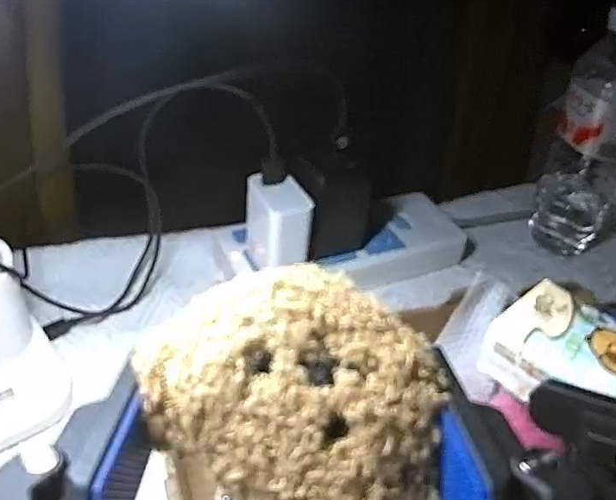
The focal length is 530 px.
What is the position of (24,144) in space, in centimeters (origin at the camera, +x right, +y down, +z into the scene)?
(-25.5, -9.4, 42.1)

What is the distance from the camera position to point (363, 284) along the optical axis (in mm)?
375

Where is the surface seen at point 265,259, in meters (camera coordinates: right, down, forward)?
(-0.027, 0.006, 0.332)

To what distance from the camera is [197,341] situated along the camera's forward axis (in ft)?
0.32

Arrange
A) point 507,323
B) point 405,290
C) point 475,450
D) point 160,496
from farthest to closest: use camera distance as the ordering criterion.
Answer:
point 405,290
point 160,496
point 507,323
point 475,450

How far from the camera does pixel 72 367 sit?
29.0 centimetres

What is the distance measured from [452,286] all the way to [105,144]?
350 millimetres

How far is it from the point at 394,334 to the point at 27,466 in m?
0.07

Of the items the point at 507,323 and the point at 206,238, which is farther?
the point at 206,238

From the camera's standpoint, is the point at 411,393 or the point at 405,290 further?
the point at 405,290

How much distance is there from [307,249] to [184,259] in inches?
3.78

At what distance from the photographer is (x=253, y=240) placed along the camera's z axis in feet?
1.13

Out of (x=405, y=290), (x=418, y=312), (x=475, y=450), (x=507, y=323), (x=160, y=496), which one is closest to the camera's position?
(x=475, y=450)

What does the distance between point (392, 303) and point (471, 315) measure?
100 mm

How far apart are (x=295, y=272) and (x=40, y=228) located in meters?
0.46

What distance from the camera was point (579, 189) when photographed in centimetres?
40.8

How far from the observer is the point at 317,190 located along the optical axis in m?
0.33

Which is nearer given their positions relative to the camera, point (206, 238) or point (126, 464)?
point (126, 464)

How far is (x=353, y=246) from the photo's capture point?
36.8cm

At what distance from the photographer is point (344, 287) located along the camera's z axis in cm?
11.2

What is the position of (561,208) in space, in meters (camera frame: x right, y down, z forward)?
(0.224, -0.035, 0.428)

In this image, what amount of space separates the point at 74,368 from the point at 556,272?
38.7 centimetres

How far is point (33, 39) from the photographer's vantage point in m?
0.36
